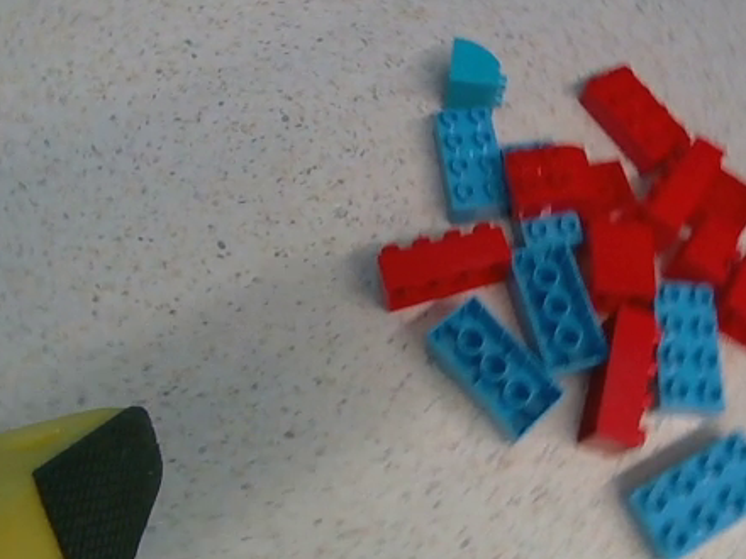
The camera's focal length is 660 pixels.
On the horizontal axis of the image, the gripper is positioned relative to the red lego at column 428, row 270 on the right.
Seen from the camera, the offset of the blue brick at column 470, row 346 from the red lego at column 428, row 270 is 20 mm to the right, 37 mm down and 0 mm forward.
